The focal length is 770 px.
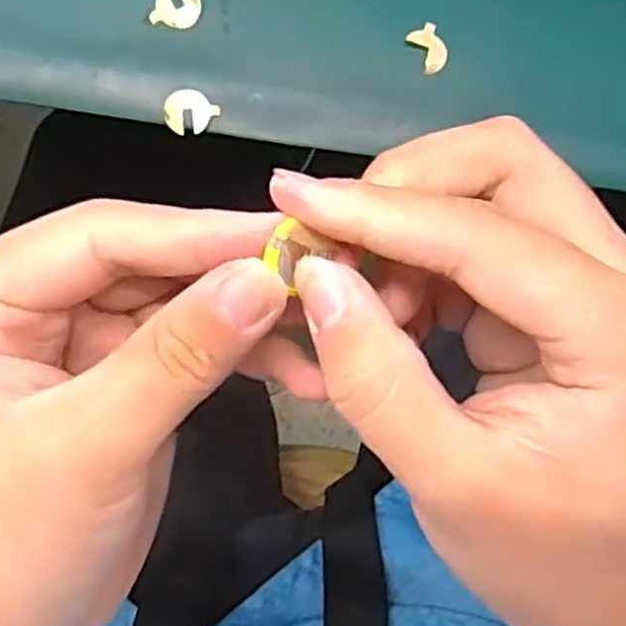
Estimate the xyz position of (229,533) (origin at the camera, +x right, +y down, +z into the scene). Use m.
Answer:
(-0.047, 0.125, 0.441)

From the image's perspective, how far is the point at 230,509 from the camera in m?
0.455

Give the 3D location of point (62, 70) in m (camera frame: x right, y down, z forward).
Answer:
(-0.097, -0.095, 0.303)

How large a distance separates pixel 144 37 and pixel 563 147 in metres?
0.170

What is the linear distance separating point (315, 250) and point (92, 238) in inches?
2.04

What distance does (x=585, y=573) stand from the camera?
18.2 cm

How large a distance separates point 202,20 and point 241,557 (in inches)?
11.02

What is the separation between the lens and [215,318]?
0.606 feet

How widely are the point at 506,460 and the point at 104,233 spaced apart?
0.106 metres

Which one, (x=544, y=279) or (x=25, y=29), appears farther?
(x=25, y=29)

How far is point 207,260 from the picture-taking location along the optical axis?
0.184 meters

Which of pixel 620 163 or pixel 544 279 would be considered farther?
pixel 620 163

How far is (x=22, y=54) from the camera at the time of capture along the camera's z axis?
0.304 m

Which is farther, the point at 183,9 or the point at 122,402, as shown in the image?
the point at 183,9

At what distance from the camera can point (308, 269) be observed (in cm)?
18.1

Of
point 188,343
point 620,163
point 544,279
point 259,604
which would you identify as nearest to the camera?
point 544,279

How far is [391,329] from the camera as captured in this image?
0.172 metres

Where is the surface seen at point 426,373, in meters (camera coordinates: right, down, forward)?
(0.026, 0.014, 0.173)

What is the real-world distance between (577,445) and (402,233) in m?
0.062

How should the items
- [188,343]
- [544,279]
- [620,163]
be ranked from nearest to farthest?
[544,279]
[188,343]
[620,163]

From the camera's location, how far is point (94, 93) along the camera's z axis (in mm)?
300

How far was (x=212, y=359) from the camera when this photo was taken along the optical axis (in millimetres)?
185

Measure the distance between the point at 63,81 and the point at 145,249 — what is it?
0.153 meters
